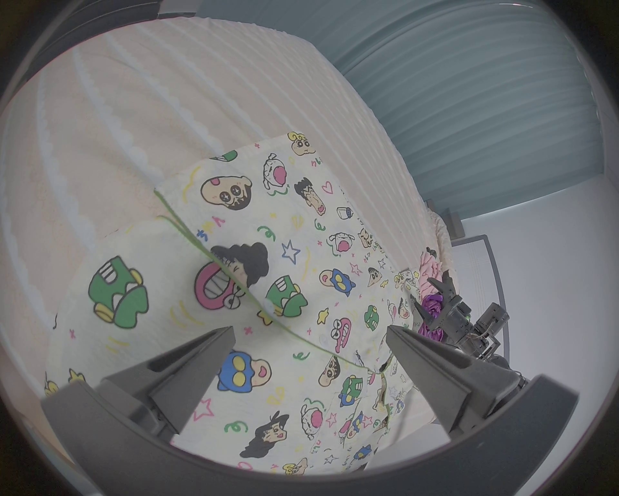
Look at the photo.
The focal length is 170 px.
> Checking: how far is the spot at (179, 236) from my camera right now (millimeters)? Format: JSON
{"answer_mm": 114}
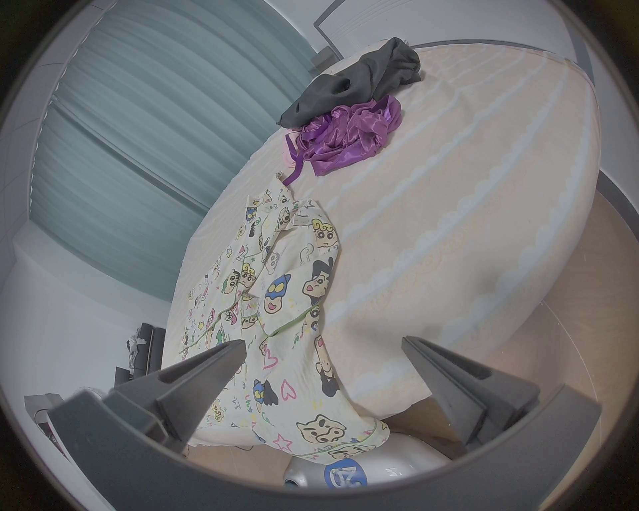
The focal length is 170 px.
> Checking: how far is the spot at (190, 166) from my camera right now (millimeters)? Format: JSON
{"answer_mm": 1179}
